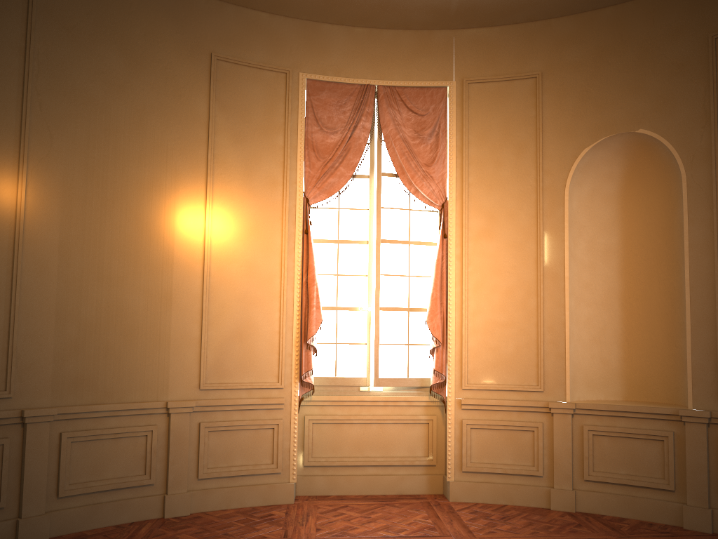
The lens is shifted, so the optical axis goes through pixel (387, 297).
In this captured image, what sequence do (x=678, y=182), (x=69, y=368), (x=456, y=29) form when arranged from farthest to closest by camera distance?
(x=456, y=29) > (x=678, y=182) > (x=69, y=368)

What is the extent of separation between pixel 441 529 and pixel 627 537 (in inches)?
52.1

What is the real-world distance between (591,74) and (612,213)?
1218 millimetres

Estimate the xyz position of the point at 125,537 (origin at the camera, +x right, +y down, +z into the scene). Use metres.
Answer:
(-1.81, 1.65, 4.29)

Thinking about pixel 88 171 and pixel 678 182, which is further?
pixel 678 182

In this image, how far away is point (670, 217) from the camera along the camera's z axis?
526 cm

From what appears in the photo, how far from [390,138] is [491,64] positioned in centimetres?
114

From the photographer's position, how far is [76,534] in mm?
4351

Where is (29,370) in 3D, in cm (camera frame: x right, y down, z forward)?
(-244, 49, 423)

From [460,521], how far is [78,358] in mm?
3088

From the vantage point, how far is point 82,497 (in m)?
4.46

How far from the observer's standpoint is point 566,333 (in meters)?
5.28

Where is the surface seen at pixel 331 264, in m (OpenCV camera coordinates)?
(-0.52, -0.31, 5.75)

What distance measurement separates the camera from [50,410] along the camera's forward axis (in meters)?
4.25

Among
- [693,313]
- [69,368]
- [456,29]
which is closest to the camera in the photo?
[69,368]

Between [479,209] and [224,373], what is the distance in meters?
2.63

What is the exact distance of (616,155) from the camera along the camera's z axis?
5.46m

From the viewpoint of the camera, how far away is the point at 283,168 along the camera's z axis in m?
5.46

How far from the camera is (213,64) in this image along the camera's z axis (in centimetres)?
523

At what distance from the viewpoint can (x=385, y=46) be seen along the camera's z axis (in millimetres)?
5740

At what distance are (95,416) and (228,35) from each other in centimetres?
330

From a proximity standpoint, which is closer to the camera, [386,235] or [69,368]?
[69,368]
